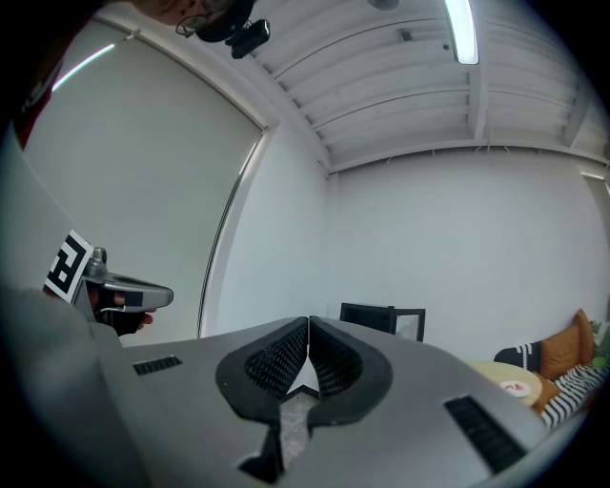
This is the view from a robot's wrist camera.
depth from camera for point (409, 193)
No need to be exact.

Estimated at 147 cm.

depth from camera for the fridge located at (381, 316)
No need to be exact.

Estimated at 94 cm.

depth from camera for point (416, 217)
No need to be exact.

Estimated at 135 cm.

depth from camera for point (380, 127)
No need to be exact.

Estimated at 145 cm.

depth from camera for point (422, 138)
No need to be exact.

Estimated at 132 cm.

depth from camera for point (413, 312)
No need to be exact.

Estimated at 94 cm.

